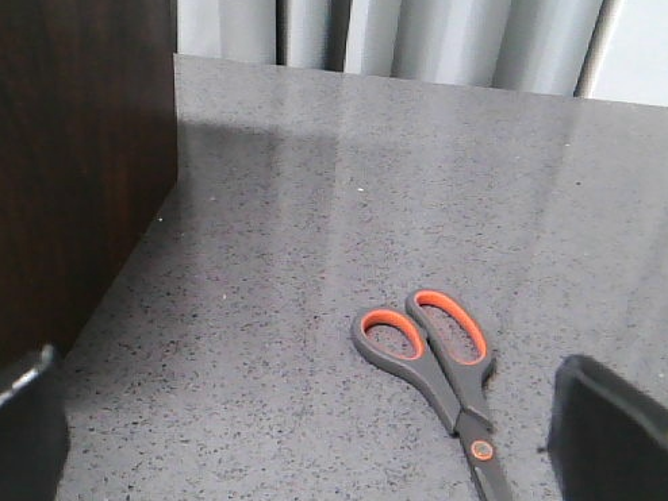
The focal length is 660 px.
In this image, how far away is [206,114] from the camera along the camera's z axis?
60.9cm

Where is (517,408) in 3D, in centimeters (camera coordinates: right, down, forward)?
(9.8, 8.5, 36.4)

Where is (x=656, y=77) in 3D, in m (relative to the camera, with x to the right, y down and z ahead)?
(0.333, -0.179, 0.690)

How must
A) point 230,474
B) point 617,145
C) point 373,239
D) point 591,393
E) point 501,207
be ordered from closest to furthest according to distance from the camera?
1. point 591,393
2. point 230,474
3. point 373,239
4. point 501,207
5. point 617,145

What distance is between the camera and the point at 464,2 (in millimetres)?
671

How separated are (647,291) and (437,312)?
152 millimetres

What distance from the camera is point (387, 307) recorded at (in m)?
0.406

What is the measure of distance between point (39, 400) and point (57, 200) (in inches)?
9.22

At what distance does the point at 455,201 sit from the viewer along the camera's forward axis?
0.525 m

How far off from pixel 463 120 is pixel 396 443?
0.390 m

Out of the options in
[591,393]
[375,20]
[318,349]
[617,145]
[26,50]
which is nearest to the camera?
[591,393]

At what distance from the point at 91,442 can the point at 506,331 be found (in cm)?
24.2

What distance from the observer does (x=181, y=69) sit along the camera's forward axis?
2.232 ft

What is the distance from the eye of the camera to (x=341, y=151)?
57.4 centimetres

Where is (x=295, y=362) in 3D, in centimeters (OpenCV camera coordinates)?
(-2.2, 6.3, 37.5)

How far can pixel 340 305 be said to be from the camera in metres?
0.416

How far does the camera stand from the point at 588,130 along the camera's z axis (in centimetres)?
64.8

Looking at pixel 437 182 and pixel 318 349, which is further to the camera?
pixel 437 182

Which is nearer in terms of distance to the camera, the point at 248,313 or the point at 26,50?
the point at 26,50

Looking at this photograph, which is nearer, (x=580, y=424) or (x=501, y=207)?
(x=580, y=424)

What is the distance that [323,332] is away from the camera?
1.297 ft

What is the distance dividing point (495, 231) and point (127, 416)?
293 millimetres

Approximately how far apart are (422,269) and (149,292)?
7.09 inches
